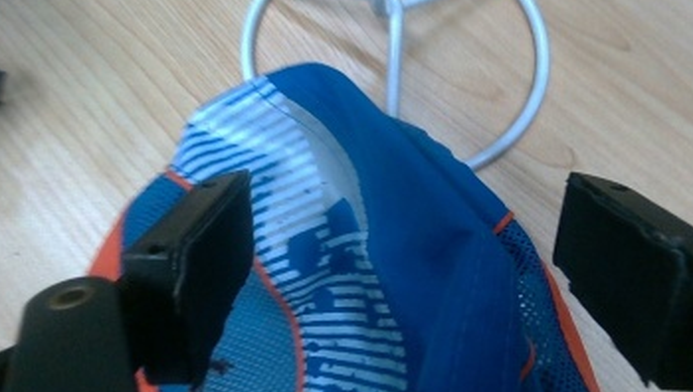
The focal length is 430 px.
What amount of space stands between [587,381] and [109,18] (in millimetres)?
243

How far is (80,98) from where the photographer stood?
194 mm

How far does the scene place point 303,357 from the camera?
0.14 meters

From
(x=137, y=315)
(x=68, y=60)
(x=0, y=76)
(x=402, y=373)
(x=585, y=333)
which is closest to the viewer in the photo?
(x=137, y=315)

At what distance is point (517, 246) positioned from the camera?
0.13 m

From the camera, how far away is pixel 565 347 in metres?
0.12

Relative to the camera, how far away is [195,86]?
19.5 cm

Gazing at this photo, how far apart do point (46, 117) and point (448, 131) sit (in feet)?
0.58

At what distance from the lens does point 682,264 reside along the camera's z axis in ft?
0.20

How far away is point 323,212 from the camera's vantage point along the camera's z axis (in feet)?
0.44

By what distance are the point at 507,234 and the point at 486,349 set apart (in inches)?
2.42

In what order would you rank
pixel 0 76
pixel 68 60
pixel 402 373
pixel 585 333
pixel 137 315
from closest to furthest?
1. pixel 137 315
2. pixel 402 373
3. pixel 585 333
4. pixel 0 76
5. pixel 68 60

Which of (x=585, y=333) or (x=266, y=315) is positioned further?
(x=585, y=333)

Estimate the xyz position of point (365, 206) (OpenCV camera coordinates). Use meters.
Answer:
(0.005, 0.003, 0.121)

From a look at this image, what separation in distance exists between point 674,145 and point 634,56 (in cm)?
4.5

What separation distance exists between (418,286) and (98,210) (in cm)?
14.1

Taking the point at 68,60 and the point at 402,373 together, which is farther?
the point at 68,60

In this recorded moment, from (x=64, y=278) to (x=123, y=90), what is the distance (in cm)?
8.3

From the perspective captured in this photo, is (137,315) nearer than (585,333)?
Yes

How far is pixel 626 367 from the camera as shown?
0.15 meters

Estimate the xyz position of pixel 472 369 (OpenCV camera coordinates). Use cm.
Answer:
(2.2, 3.0, 7.5)

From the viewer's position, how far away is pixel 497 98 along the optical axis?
185 millimetres

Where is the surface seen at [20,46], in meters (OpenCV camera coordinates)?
(-0.152, -0.070, 0.203)
